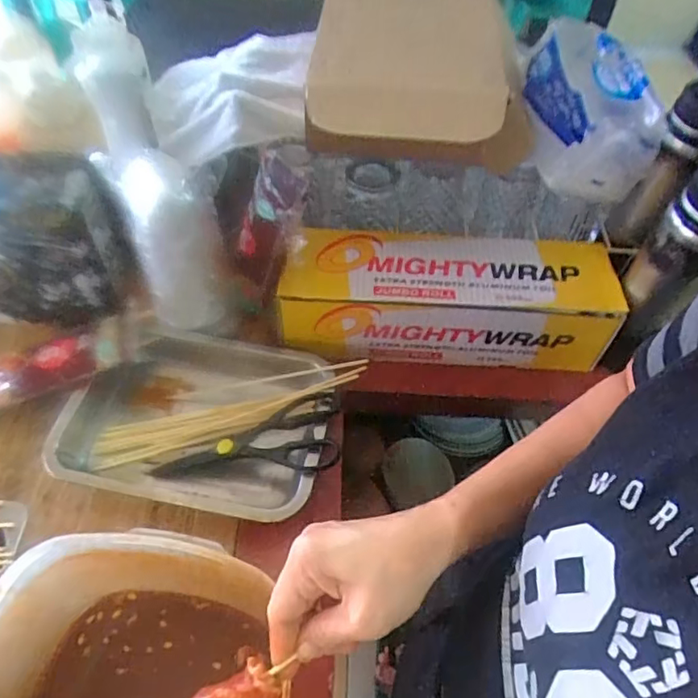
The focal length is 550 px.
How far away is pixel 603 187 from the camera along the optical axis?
551 millimetres

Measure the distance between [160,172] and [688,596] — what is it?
1.553 ft

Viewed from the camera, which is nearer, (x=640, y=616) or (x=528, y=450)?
(x=640, y=616)

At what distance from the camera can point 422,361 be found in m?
0.64

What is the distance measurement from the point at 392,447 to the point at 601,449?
922mm

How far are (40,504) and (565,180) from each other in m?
0.61

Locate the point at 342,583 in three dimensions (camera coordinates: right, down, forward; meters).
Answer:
(-0.003, 0.134, 0.315)

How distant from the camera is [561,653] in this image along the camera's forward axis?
22.7cm

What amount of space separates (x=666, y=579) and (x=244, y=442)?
1.339 ft

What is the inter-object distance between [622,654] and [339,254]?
44.9cm

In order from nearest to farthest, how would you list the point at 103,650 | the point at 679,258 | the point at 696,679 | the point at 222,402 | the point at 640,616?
the point at 696,679 → the point at 640,616 → the point at 103,650 → the point at 679,258 → the point at 222,402

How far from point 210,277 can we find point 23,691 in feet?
1.23

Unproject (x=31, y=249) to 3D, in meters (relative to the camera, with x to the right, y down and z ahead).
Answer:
(-0.329, -0.103, 0.563)

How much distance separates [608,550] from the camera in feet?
0.75

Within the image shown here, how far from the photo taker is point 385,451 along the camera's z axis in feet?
3.84

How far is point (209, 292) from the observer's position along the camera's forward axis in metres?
0.57

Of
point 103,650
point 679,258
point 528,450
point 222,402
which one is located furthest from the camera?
point 222,402

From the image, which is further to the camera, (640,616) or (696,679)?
(640,616)

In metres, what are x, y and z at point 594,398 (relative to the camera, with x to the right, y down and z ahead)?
(0.180, 0.036, 0.402)

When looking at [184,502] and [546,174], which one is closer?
[184,502]

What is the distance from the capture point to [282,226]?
49.7cm

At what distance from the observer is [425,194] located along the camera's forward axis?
0.61 m

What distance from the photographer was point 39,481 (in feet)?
1.79
